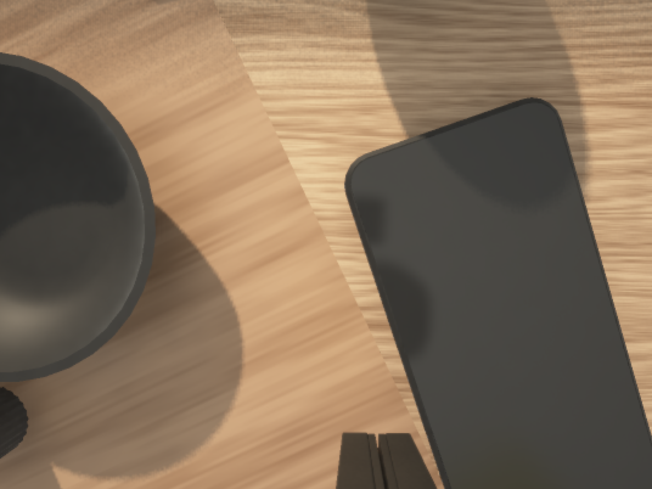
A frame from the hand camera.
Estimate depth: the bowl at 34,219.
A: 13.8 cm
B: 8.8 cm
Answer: A
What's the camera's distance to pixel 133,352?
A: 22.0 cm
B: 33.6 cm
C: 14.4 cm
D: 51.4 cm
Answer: C
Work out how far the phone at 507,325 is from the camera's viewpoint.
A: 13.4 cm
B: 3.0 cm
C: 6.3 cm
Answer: A
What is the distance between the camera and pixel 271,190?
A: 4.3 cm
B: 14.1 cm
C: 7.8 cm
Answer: B
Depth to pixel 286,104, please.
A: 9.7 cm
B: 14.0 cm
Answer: B
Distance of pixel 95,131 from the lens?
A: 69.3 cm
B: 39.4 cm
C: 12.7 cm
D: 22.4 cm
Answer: C
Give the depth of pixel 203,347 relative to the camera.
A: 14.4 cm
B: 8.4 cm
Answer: A
